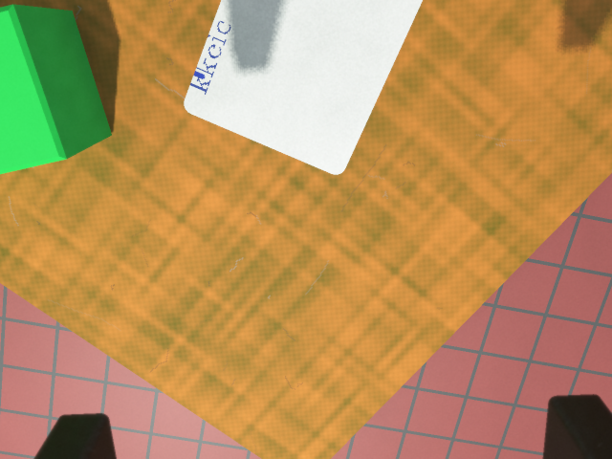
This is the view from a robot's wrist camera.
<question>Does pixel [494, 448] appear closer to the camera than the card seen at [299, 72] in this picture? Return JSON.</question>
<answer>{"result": false}</answer>
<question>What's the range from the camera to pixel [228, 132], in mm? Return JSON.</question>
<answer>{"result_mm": 192}</answer>
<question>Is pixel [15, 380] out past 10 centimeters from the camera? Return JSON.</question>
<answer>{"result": true}</answer>
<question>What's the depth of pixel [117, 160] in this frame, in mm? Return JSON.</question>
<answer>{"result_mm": 194}</answer>
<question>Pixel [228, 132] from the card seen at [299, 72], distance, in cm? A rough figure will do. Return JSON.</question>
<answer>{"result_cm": 3}</answer>
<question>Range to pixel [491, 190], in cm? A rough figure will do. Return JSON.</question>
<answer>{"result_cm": 20}</answer>
